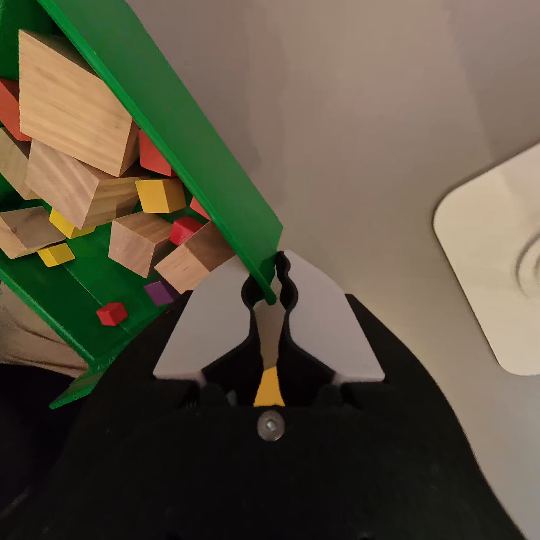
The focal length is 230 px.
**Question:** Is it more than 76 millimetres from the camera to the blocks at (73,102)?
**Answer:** Yes.

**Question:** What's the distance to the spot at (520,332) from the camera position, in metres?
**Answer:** 0.234 metres.

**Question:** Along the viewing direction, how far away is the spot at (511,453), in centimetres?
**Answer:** 28.9 centimetres.

